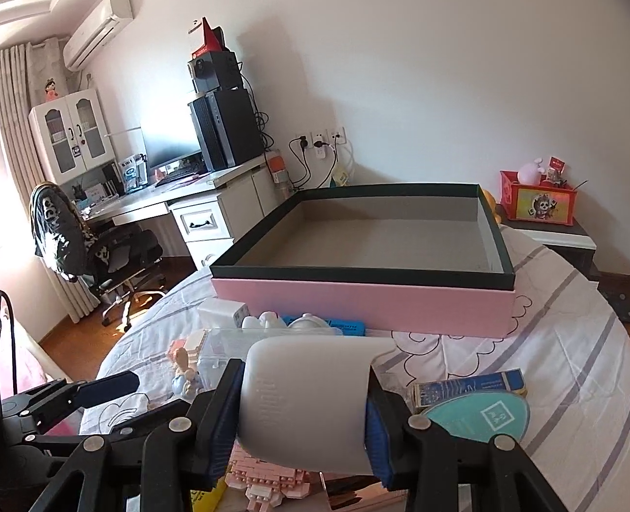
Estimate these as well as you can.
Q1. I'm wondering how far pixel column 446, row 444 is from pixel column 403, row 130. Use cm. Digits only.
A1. 138.9

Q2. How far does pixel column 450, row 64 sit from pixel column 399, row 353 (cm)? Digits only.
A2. 132.2

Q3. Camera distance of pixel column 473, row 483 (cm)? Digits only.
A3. 5.6

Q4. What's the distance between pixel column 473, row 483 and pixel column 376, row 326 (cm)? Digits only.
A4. 19.1

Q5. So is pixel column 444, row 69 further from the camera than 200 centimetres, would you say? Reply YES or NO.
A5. NO

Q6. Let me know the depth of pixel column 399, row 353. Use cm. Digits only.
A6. 21.8

